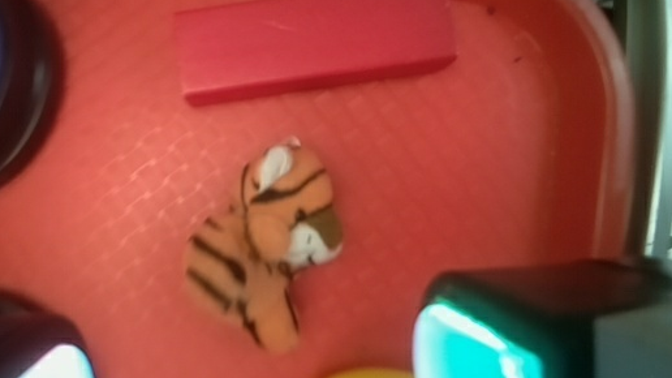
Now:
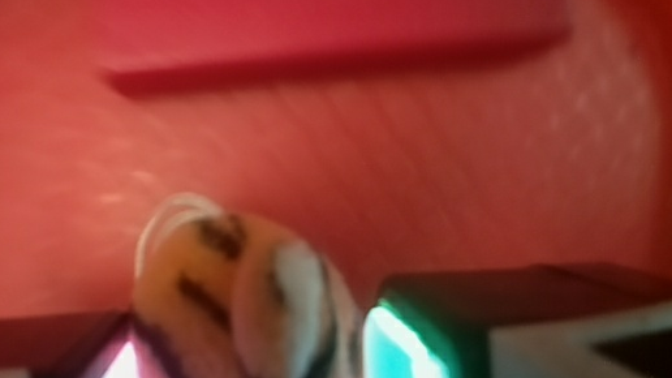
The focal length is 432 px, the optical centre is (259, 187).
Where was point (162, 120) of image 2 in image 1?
[214, 120]
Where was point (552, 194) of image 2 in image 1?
[459, 156]
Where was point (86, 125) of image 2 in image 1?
[170, 124]
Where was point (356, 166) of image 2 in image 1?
[331, 142]
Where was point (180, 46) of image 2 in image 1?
[225, 77]
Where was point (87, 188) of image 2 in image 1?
[172, 161]
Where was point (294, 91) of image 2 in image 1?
[292, 100]
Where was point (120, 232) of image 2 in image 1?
[191, 186]
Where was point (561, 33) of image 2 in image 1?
[448, 56]
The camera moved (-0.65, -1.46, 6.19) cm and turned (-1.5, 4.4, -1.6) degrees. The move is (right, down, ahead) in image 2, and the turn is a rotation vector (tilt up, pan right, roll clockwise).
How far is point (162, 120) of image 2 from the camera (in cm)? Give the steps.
Same point in image 1: (214, 120)
Lens distortion: small
Without the rotation = (214, 120) rotated by (1.5, -4.4, 1.6) degrees = (182, 106)
Disparity in x = 182 - 162 = 20 px
Pixels from centre = 182 - 259 = -77 px
Depth = (focal length × move right - pixels from centre × move ahead) / disparity = (432 × (-0.65) - (-77) × 6.19) / 20 = (-280.8 - (-476.63)) / 20 = 195.83 / 20 = 9.8 cm
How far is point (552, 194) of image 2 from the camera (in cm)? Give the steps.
Same point in image 1: (459, 156)
Lens distortion: too large to triangulate
Depth by eye ≈ 9.4 cm
